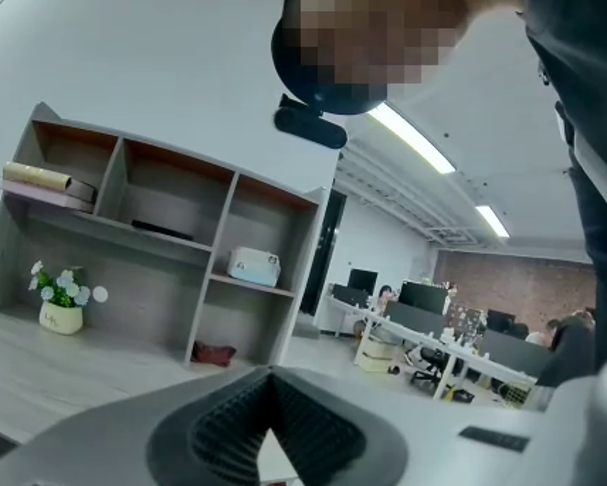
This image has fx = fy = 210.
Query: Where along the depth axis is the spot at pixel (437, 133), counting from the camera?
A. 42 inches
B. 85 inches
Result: B
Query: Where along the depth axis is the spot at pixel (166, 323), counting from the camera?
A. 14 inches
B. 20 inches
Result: B
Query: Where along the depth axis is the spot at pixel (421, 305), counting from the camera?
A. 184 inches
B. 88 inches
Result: B
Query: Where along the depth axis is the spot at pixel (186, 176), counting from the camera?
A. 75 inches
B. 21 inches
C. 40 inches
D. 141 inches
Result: B
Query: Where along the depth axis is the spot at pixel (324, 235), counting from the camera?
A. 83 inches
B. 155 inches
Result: B
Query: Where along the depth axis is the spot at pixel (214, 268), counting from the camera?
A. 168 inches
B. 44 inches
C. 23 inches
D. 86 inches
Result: C
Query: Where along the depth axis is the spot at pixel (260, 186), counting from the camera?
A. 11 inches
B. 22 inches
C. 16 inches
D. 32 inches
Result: B
